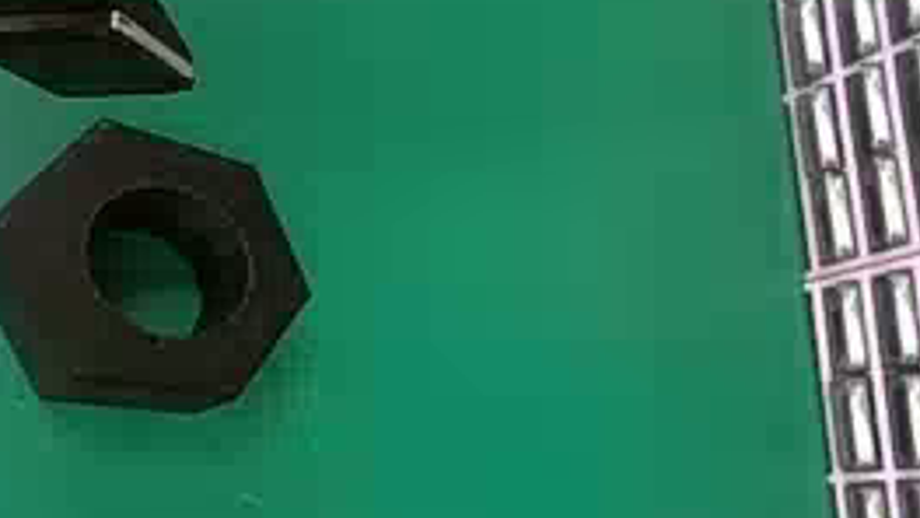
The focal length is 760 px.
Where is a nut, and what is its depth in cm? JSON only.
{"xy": [22, 306], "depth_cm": 21.7}
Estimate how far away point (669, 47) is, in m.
0.55
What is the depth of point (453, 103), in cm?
40.2
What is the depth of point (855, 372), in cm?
60.2
